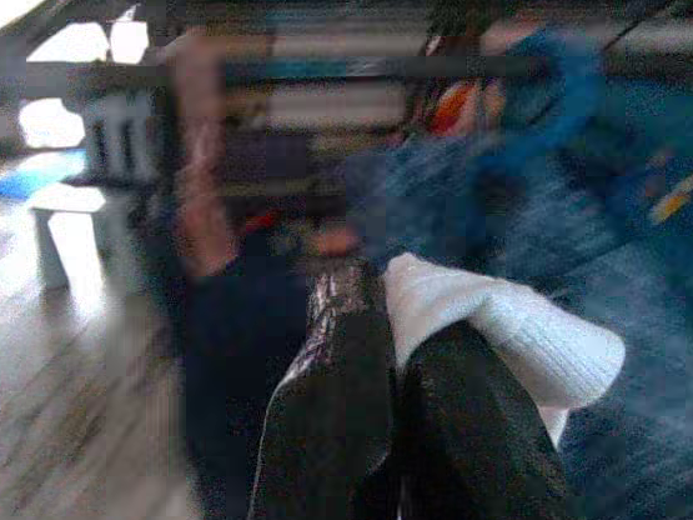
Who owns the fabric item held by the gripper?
Can't tell from the photo.

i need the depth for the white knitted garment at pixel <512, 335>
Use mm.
roughly 70 mm

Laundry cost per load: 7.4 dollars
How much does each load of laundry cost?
Each load costs 7.4 dollars.

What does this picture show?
A dark two-fingered gripper holds a piece of white ribbed fabric in front of a blurry, cluttered room with a wooden-looking floor and blue material on the right.

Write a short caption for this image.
A black gripper grasps a white ribbed cloth against a motion-blurred room.

